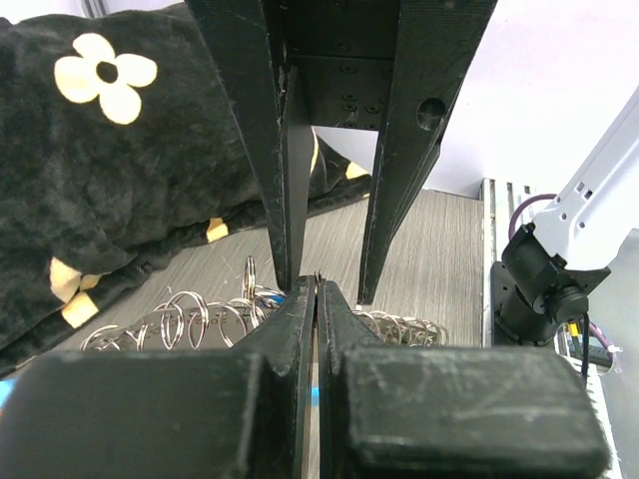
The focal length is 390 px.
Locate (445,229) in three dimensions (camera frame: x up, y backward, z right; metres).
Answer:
(0.019, -0.612, 0.197)

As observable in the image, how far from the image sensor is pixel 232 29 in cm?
10.5

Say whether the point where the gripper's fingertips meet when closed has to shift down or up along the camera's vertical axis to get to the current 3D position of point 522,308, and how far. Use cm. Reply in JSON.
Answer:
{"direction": "down", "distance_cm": 5.9}

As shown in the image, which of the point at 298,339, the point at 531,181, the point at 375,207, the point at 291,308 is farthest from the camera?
the point at 531,181

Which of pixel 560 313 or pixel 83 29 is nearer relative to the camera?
pixel 560 313

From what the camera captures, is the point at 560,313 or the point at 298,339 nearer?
the point at 298,339

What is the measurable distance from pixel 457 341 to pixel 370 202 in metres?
0.390

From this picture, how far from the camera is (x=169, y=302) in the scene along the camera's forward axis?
463mm

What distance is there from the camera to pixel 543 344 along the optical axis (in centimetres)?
46.1

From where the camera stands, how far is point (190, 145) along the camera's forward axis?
46.5 centimetres

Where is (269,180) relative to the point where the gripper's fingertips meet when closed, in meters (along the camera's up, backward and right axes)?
(0.038, 0.014, -0.015)

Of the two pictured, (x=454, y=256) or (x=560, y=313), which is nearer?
(x=560, y=313)

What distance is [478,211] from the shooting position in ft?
2.121

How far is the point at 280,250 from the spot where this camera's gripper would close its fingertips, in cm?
1.8

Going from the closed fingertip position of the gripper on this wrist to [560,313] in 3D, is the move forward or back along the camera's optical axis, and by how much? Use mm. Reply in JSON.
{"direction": "forward", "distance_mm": 229}

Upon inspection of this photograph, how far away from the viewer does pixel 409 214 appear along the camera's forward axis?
63.4 cm

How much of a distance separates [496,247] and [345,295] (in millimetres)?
250

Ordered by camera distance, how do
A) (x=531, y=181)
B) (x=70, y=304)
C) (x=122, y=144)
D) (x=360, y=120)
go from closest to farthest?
(x=360, y=120) < (x=122, y=144) < (x=70, y=304) < (x=531, y=181)

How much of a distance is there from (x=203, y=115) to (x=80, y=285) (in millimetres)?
254

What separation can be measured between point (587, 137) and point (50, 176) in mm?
742

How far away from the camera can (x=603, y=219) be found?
326mm

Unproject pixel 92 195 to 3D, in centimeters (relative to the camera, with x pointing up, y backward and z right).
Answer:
(4.9, -41.0, -24.0)

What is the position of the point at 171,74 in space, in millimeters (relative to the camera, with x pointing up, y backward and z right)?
(196, -456, -174)

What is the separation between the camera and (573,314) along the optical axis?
382mm

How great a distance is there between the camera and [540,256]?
1.251 feet

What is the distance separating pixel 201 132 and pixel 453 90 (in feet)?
1.362

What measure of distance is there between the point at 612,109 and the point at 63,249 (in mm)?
763
